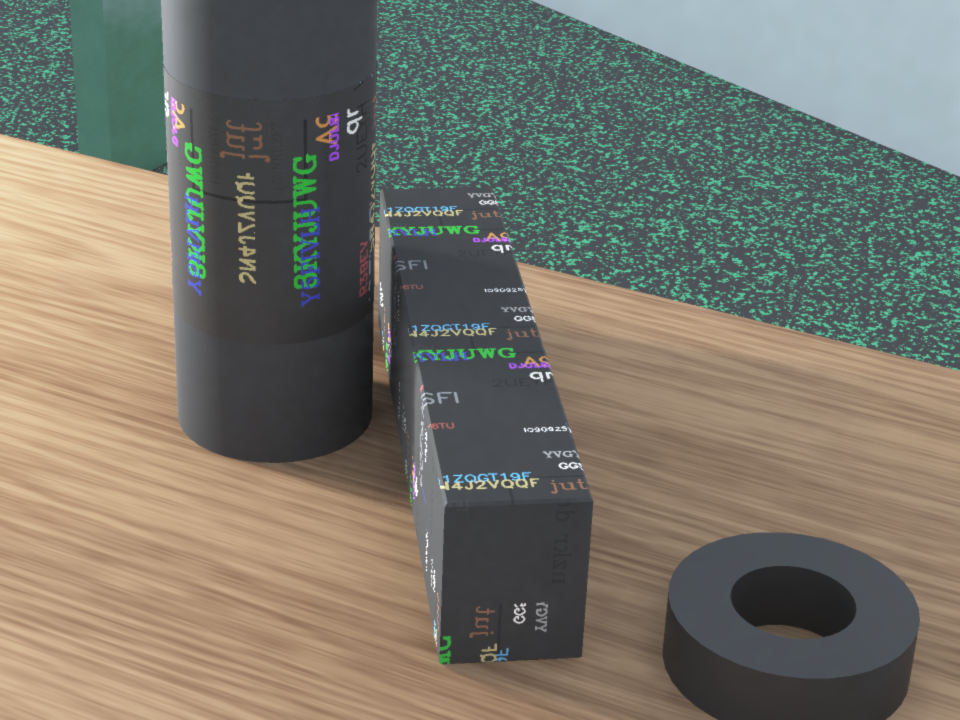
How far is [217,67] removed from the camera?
55.2 cm

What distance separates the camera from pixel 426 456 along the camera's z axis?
542 millimetres

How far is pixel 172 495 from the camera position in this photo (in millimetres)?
592

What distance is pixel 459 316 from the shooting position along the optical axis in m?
0.589

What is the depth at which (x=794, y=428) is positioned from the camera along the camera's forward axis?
2.093ft

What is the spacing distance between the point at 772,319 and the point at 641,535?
294.5cm

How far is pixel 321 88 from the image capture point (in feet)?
1.828

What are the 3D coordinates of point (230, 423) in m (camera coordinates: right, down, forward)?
(-0.074, 0.019, 0.605)

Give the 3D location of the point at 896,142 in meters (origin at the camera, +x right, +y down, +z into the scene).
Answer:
(0.845, -0.441, 4.160)

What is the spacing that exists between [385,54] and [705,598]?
4.101 meters

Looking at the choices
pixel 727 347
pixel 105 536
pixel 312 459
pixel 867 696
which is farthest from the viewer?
pixel 727 347

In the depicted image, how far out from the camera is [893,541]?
584 millimetres

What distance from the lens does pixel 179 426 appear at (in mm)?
626

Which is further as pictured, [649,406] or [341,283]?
[649,406]

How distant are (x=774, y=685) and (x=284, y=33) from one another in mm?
212

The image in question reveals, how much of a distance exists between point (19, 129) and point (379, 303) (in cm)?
355.8

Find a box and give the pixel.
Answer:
(481, 433)

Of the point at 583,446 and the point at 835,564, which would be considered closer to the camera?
the point at 835,564
